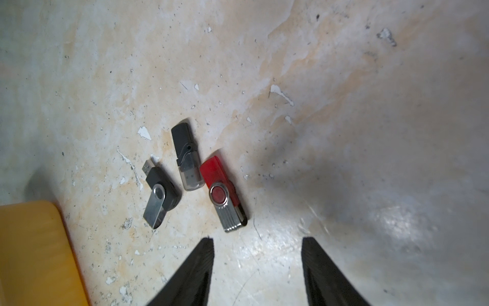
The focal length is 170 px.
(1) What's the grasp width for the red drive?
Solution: 0.8 in
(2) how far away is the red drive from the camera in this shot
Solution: 5.1 in
